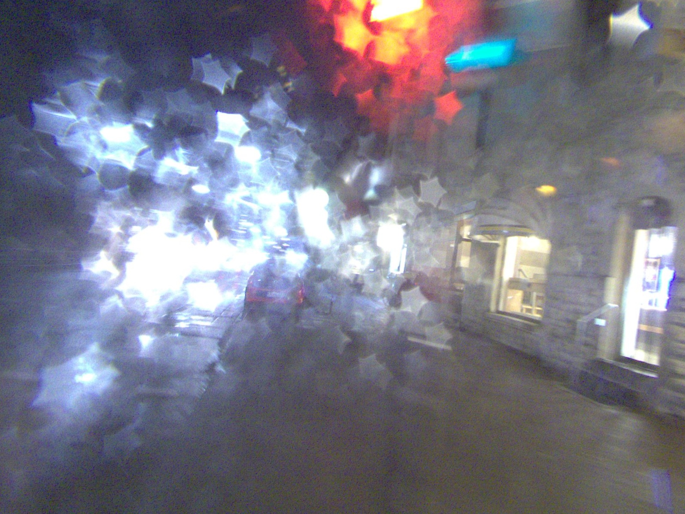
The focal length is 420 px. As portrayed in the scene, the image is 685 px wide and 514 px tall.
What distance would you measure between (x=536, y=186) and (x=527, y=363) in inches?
156

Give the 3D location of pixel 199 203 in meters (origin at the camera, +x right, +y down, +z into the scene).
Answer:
(-20.92, -7.51, 63.54)

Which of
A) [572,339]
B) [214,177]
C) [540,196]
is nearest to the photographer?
[572,339]

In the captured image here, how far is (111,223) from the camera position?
2496 inches

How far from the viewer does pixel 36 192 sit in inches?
1783

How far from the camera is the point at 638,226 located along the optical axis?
6.31m

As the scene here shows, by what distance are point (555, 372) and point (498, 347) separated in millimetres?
1912

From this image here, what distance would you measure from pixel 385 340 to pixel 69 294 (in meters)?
7.54

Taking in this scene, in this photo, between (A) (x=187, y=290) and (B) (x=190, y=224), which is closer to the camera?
(A) (x=187, y=290)

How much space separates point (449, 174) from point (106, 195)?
68.6m

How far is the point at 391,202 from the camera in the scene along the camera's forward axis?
63.5 feet

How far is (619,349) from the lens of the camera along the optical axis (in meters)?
6.35

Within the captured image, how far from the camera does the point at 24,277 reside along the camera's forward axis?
1219cm

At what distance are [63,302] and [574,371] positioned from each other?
32.5 ft

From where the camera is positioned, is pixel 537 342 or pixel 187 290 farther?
pixel 187 290

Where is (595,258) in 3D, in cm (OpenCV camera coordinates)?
(423, 3, 683)

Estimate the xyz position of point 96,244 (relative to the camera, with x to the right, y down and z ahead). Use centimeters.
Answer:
(-2159, -105, 3855)

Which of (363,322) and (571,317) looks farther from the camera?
(363,322)

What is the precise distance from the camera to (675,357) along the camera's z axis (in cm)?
507

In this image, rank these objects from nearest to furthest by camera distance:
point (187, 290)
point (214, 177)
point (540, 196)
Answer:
point (540, 196)
point (187, 290)
point (214, 177)

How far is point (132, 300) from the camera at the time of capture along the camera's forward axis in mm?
10789

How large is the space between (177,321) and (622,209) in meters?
8.50

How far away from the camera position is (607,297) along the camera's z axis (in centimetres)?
641
